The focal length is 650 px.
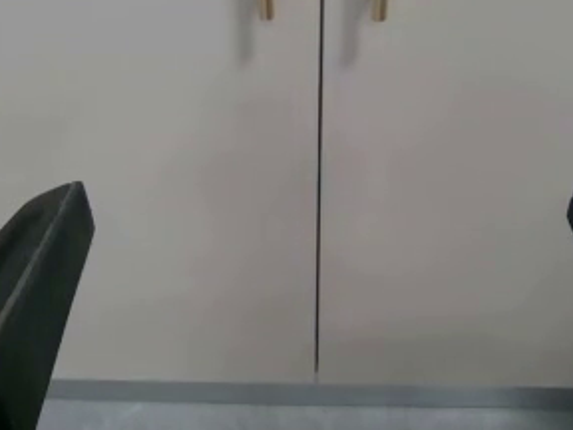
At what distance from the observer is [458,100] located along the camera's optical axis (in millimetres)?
490

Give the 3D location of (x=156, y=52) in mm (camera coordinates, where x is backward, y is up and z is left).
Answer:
(-471, 116, 94)

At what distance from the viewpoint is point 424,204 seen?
55.3cm

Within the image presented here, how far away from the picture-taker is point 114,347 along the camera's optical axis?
0.678m

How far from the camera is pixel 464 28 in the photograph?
1.492ft

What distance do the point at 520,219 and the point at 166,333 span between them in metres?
0.358

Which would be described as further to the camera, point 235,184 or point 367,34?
point 235,184

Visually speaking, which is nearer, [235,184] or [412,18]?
[412,18]

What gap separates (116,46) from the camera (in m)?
0.468

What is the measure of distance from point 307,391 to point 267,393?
0.049m

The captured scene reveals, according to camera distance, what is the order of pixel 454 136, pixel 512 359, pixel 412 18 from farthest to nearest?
1. pixel 512 359
2. pixel 454 136
3. pixel 412 18

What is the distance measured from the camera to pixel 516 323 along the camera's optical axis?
644 millimetres

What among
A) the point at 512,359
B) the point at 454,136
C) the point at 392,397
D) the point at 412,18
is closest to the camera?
the point at 412,18

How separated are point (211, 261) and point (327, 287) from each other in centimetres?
11.2

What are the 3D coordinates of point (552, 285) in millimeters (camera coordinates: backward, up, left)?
(-610, -66, -247)

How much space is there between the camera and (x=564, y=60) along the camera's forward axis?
0.468 meters

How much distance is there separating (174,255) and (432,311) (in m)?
0.255

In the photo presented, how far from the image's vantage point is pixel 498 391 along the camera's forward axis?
77.9 cm

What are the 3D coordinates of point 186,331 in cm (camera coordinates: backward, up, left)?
(-66.2, -11.8, 10.3)

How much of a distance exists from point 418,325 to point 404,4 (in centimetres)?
33.0

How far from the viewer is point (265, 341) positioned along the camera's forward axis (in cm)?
67.1

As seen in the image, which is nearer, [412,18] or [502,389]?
[412,18]

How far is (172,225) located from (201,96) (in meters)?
0.133
